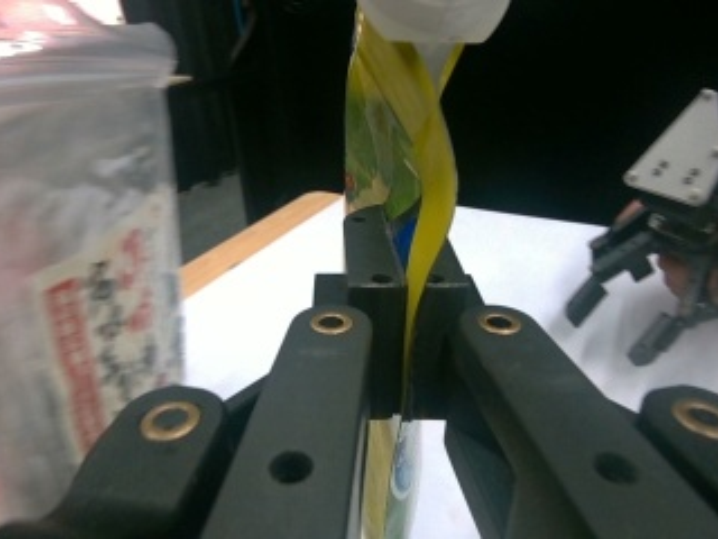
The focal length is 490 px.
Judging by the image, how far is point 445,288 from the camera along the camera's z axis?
0.280 feet

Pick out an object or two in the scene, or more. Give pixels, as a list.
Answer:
- yellow film (409,147)

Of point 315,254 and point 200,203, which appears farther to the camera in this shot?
point 200,203

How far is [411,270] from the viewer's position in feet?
0.298

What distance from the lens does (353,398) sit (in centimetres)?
6.2

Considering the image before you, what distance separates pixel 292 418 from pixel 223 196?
8.871 ft

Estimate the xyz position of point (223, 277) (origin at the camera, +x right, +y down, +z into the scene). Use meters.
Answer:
(-0.154, 0.009, 0.553)

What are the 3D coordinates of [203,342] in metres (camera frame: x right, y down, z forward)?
(-0.144, 0.068, 0.449)

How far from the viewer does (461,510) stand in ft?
0.948

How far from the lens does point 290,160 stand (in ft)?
5.303

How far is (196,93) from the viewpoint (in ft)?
4.699

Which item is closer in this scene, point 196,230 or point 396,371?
point 396,371

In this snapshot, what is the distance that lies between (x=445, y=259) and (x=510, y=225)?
0.550 meters

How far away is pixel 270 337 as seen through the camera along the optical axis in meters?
0.449

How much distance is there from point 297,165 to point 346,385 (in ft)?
5.291

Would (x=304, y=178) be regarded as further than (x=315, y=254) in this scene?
Yes

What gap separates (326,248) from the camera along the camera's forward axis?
597 millimetres

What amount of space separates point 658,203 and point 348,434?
36.6 centimetres
